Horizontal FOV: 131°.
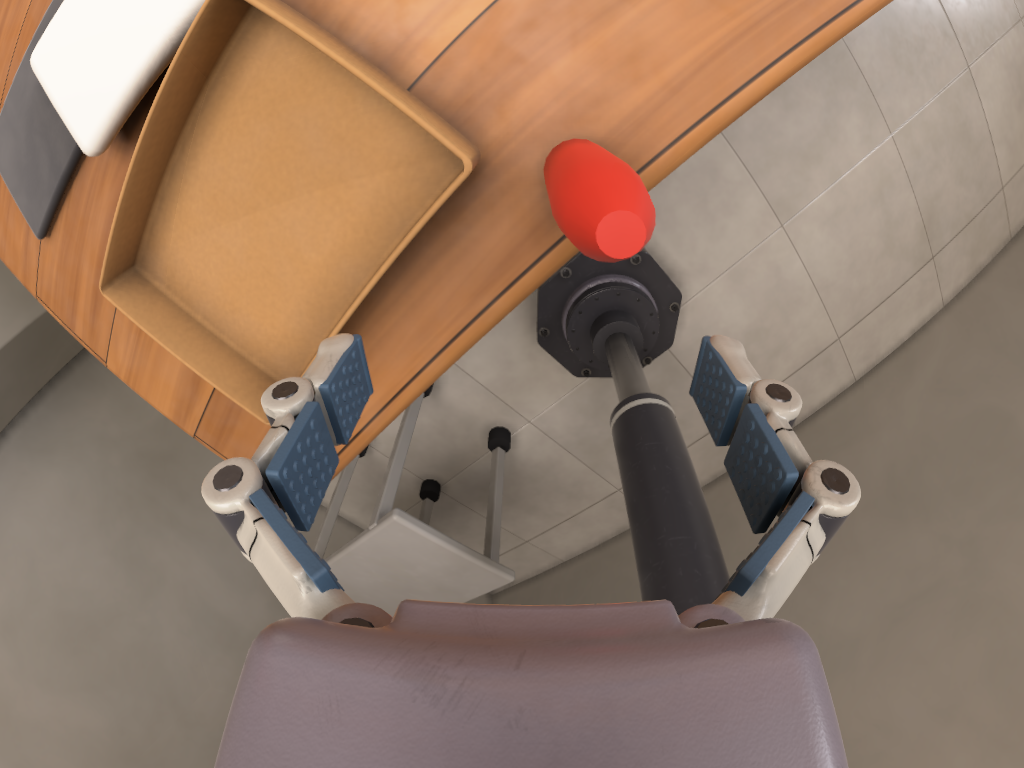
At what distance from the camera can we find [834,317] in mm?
1073

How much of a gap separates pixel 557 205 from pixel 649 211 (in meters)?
0.041

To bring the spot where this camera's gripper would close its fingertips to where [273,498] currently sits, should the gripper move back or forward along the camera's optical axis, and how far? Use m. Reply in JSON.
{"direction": "back", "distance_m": 0.047}

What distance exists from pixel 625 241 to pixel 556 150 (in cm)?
12.3

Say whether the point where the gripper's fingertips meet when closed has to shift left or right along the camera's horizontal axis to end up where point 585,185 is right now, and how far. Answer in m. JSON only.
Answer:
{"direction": "right", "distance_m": 0.021}

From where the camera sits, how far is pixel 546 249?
0.956 feet

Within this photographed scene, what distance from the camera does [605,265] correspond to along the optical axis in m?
0.987

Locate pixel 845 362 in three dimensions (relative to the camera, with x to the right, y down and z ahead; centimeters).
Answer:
(107.2, -6.9, 116.2)

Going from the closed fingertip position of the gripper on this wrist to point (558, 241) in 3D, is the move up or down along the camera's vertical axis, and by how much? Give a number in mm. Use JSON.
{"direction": "up", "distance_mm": 88}

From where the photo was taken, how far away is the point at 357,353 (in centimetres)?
13.1

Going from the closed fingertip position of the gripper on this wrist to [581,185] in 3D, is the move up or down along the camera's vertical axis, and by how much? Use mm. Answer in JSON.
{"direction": "up", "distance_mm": 67}

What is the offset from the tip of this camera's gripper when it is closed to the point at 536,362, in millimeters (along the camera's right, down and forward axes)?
(60, -51, 1065)

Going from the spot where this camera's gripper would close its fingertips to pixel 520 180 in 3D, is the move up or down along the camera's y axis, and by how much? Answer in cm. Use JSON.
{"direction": "up", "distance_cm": 12.2}

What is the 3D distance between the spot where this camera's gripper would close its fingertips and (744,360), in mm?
65

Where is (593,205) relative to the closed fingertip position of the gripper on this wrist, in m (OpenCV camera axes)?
(0.022, -0.056, 0.008)

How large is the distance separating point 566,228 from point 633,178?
0.033 metres

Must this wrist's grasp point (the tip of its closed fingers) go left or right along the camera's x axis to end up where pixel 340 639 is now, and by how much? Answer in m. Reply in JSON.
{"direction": "left", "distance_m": 0.027}

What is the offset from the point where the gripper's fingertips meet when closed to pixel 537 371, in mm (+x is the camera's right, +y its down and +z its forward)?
(63, -27, 1082)

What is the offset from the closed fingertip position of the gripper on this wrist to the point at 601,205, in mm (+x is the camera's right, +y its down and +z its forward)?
(25, -55, 5)

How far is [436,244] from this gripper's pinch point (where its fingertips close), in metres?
0.184
